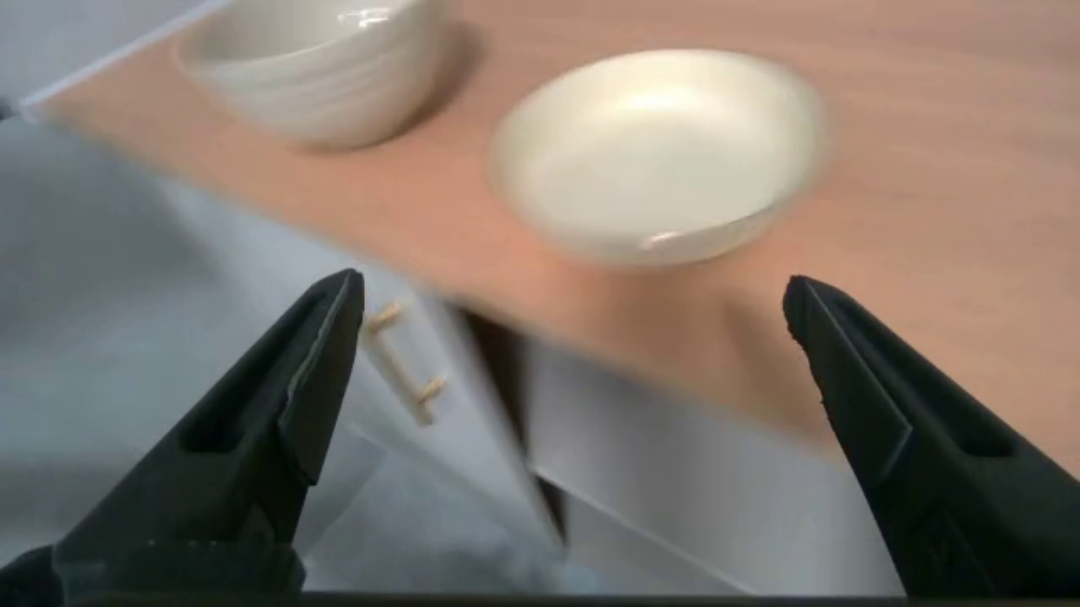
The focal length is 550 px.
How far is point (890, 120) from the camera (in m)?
0.27
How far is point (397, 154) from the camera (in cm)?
29.7
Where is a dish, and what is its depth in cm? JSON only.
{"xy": [657, 152], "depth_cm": 27.2}
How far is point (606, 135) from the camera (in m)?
0.28
